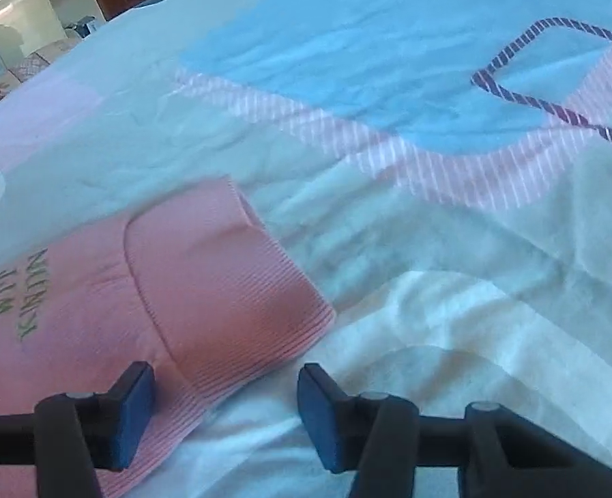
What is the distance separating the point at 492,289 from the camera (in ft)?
0.55

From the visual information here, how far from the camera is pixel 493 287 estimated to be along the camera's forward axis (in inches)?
6.55

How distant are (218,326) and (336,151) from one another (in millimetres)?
102

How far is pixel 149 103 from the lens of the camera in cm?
30.6

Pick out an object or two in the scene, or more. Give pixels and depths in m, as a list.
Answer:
- ribbed cuff (239, 296): 0.177 m
- quilt (410, 78): 0.256 m

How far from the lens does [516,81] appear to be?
234 millimetres

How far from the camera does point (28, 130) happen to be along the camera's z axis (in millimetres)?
338

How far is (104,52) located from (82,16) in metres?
2.48

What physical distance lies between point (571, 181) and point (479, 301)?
71 millimetres

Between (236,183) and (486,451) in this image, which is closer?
(486,451)

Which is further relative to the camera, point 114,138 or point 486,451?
point 114,138

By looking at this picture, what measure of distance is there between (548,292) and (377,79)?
6.00 inches

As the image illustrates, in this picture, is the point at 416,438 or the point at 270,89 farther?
the point at 270,89

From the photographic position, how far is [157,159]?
0.26 meters

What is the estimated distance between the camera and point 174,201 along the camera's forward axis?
0.717ft

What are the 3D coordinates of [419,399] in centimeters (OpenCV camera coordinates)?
(3.5, 4.5, 14.7)

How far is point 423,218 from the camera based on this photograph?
0.632ft

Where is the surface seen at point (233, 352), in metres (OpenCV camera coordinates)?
(-0.023, 0.034, 0.164)
